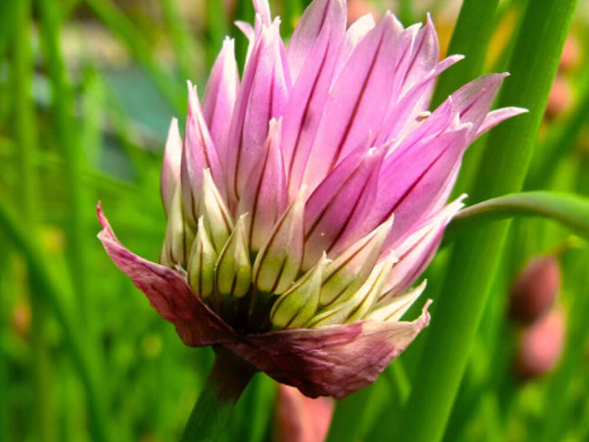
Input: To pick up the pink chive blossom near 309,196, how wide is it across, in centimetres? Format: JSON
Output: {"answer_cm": 2.6}
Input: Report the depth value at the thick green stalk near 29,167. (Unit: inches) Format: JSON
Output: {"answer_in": 7.4}
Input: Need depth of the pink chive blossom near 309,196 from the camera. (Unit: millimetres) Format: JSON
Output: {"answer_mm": 109}
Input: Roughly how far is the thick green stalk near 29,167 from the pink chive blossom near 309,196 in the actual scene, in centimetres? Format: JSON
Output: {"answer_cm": 8.4}
